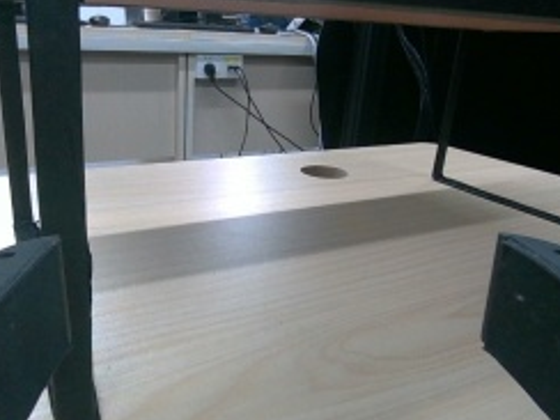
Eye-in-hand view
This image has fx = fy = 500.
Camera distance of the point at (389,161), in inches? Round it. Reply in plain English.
The distance from the camera to the point at (389,161) is 27 in.

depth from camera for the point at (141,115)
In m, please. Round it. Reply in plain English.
Measured from the camera, the point at (141,115) is 1.66 m away.

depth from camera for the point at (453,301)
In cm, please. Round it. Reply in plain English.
The point at (453,301) is at a depth of 31 cm.

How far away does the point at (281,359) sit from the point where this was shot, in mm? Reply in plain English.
The range from the camera to the point at (281,359) is 241 mm.

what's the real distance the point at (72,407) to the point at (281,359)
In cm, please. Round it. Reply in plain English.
Between the point at (72,407) and the point at (281,359), the distance is 10 cm.

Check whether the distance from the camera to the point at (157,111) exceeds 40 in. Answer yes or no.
Yes

